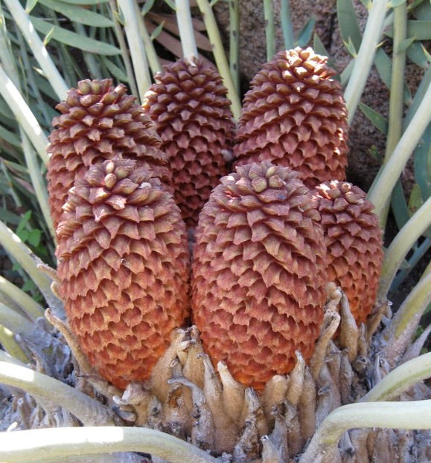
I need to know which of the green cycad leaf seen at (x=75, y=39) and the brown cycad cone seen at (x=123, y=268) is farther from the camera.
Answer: The green cycad leaf
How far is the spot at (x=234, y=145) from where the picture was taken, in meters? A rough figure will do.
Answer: ~1.30 meters
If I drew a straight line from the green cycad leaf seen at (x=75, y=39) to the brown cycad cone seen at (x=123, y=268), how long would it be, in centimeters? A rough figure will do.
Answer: ~71 centimeters
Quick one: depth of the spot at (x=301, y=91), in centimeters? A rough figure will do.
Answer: ~121 centimeters
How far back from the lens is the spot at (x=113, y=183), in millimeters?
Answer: ~1045 millimeters
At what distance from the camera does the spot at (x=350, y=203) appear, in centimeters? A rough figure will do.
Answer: ~116 centimeters
